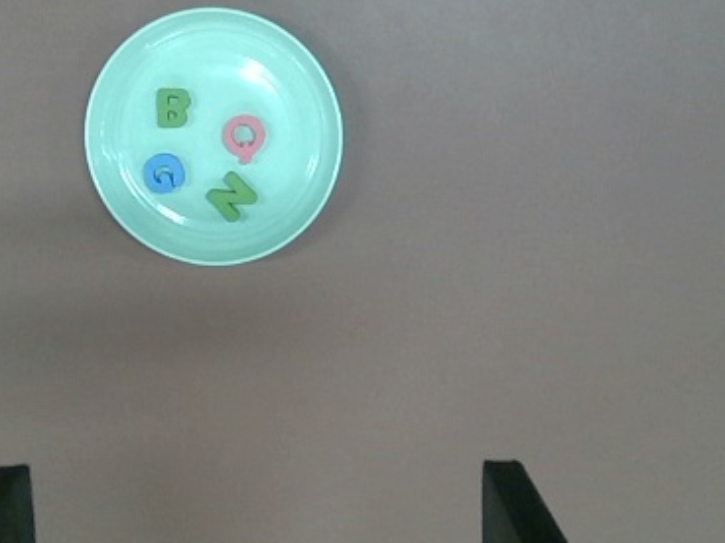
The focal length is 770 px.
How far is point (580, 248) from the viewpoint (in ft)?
2.094

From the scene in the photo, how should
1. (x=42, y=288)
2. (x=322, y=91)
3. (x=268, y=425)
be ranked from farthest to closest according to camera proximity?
(x=268, y=425)
(x=42, y=288)
(x=322, y=91)

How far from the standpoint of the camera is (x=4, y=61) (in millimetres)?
569

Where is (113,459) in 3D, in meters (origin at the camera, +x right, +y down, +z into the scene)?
(-0.213, 0.160, 0.654)

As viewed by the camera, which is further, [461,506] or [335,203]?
[461,506]

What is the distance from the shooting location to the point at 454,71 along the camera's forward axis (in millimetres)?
596

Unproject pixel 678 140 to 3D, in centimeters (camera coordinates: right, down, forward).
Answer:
(25.3, -10.6, 62.2)

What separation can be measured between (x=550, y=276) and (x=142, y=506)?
39.8 cm

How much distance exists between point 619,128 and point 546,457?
0.284 metres

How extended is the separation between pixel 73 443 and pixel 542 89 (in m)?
0.488

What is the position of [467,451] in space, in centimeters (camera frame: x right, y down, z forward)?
(8.8, 15.2, 67.4)

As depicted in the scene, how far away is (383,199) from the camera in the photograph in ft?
2.025

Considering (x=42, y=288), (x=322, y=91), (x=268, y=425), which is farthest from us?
(x=268, y=425)

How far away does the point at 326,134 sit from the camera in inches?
23.21

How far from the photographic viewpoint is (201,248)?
59.9 cm

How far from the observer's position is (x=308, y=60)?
1.859 ft

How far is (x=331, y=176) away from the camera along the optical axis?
58.5 cm

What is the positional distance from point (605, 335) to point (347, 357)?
8.50 inches

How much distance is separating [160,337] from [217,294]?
0.061 m

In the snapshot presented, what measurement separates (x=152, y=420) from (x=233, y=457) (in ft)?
0.248

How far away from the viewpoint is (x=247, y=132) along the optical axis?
23.39 inches

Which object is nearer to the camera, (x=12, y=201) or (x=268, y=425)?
(x=12, y=201)
